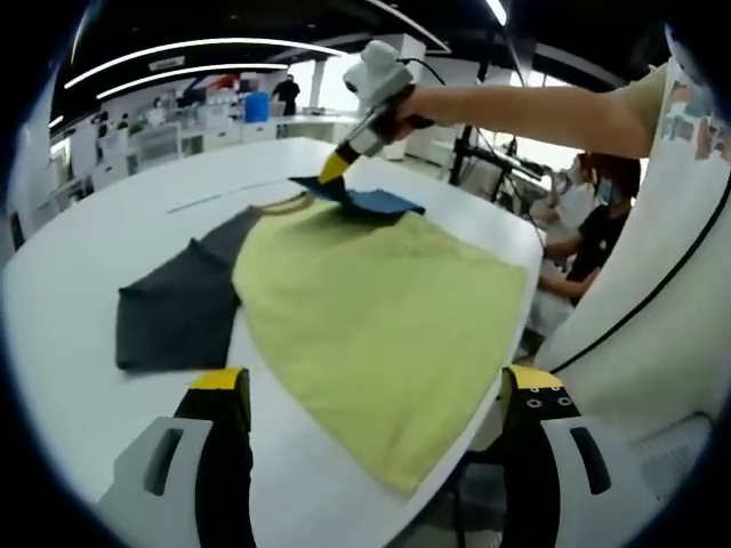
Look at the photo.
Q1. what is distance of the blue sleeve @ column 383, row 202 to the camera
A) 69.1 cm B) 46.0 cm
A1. B)

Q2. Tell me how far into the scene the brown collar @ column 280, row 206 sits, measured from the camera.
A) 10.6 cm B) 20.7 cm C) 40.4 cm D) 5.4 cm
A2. C)

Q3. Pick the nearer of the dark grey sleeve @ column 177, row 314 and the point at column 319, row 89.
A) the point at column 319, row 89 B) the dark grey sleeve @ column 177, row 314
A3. B)

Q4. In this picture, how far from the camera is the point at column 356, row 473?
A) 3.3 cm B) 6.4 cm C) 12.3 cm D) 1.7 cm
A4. C)

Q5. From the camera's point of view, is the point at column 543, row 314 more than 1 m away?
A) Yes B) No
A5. B)

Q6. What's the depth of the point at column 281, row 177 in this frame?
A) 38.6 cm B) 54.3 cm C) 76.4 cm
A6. B)

